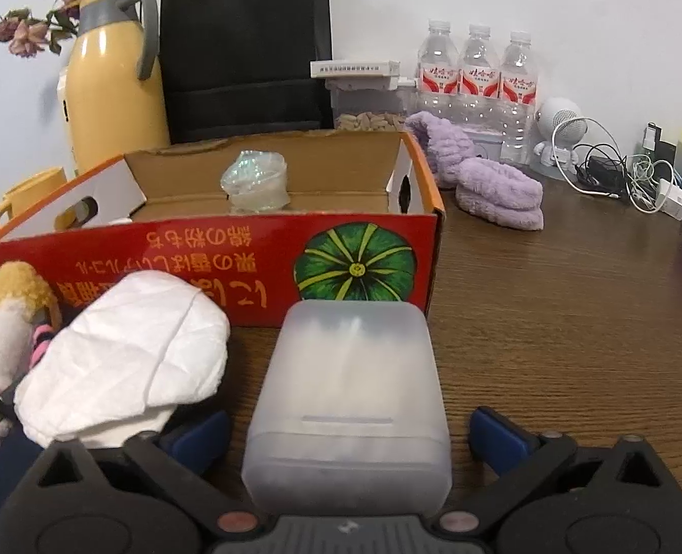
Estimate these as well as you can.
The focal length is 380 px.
What margin of depth does point column 219, row 164 have over point column 482, row 273 (mm)?
Answer: about 125 mm
What's the camera depth reading for point column 139, row 522 (mm)?
Answer: about 46 mm
Please identify which of point column 443, row 471 and point column 522, row 34 is nearest the camera.
Answer: point column 443, row 471
Guess how far point column 259, row 252 is from the lens. I need it in mm.
Answer: about 180 mm
Point column 139, row 522 from point column 102, row 456, distance (mm)?
Answer: about 34 mm
Where along the depth axis is point column 102, row 456, counting from the camera (mm)?
Answer: about 70 mm
